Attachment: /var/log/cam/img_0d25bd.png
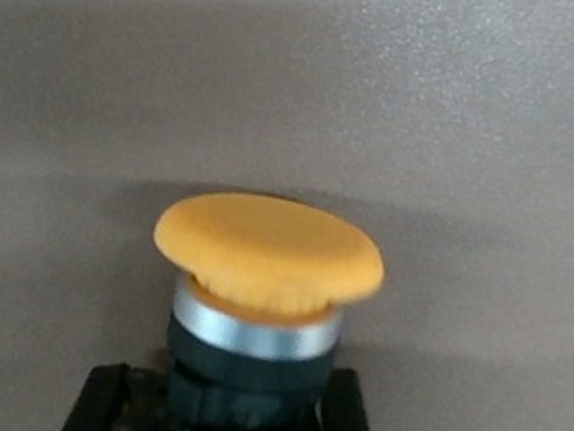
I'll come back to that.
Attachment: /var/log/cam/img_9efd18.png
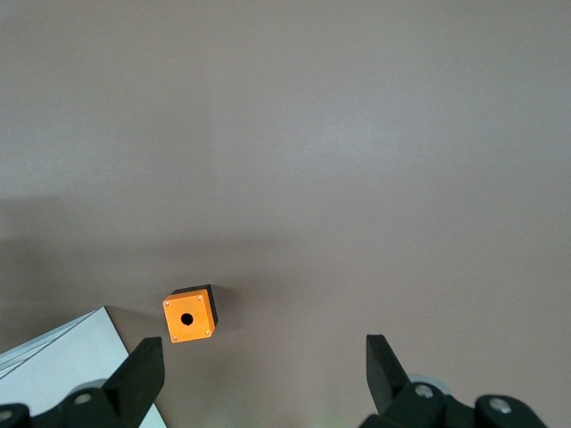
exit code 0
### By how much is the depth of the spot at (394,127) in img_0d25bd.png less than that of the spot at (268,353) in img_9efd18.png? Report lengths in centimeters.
50.7 centimetres

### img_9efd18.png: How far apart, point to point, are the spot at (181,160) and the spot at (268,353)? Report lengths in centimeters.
40.0 centimetres

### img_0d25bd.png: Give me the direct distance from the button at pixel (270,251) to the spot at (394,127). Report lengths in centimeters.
4.0 centimetres

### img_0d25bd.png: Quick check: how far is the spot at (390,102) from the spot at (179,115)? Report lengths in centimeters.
4.1 centimetres

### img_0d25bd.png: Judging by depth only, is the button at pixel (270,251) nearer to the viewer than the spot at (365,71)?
yes

